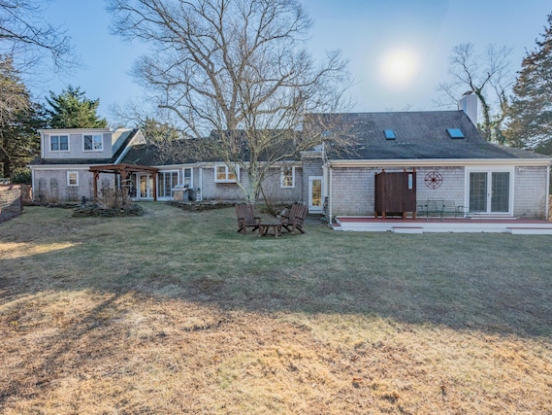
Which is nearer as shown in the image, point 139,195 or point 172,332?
point 172,332

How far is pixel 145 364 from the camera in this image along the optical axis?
2710 millimetres

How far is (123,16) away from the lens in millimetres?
14585

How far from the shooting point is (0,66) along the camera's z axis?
835 centimetres

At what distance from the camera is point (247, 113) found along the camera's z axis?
12.1 metres

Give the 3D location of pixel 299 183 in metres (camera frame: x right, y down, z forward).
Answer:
(1.42, -1.47, 18.24)

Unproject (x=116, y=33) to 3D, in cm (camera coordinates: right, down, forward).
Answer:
(-744, -815, 1455)

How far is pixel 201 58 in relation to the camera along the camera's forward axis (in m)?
14.3

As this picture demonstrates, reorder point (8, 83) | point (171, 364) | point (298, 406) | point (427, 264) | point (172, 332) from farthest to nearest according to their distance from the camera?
point (8, 83), point (427, 264), point (172, 332), point (171, 364), point (298, 406)

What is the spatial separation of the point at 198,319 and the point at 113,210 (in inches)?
458

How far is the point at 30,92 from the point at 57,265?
6.58m

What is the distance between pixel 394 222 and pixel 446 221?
192cm

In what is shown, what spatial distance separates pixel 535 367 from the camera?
8.57 ft

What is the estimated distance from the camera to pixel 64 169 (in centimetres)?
2081

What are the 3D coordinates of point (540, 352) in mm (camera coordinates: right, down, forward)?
(2599, 1417, 2872)

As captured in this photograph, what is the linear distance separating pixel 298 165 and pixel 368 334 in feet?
49.8

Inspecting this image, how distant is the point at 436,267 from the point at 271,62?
998 cm

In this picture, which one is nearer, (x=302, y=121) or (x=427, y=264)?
(x=427, y=264)

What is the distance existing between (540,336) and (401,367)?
72.9 inches

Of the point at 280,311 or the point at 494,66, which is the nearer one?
the point at 280,311

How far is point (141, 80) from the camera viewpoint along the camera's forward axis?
43.6ft

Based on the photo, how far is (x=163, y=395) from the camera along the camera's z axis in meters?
2.31

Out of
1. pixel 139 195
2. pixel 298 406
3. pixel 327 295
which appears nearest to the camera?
pixel 298 406
